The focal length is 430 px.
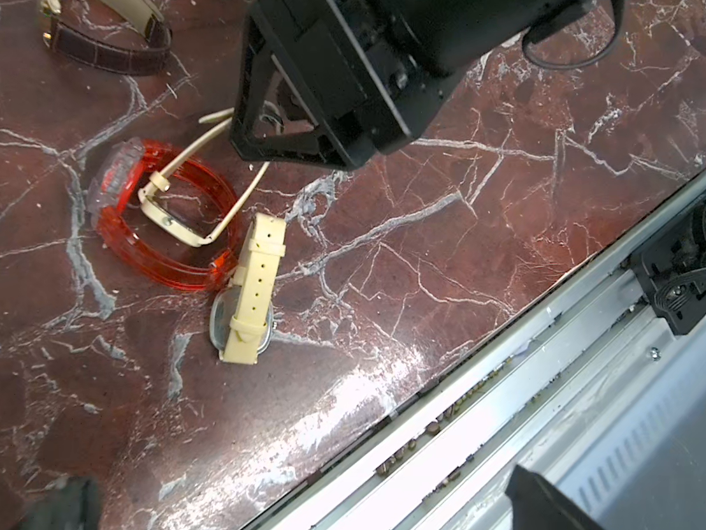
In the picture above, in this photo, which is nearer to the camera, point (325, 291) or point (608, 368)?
point (325, 291)

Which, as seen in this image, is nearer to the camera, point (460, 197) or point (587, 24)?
point (460, 197)

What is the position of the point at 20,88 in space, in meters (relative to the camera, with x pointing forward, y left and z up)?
(0.200, 0.173, 0.086)

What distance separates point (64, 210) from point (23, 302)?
46 millimetres

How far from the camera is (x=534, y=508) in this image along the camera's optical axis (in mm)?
91

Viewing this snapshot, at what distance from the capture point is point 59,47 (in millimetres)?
196

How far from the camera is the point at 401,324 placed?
0.276 metres

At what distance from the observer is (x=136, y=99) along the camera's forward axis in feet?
0.739

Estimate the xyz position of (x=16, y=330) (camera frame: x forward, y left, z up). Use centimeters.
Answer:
(18.5, 16.0, -2.9)

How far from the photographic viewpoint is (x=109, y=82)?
0.723 ft

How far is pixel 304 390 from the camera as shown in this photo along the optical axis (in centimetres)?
24.3

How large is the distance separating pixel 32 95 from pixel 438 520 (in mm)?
316

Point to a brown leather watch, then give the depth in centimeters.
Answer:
(96, 14), 22.2 centimeters

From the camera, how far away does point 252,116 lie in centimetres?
18.4

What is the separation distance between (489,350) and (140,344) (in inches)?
8.72

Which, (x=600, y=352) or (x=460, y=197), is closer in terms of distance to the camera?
(x=460, y=197)

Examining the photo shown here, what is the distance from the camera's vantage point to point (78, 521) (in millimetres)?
83

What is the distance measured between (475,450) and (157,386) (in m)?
0.197
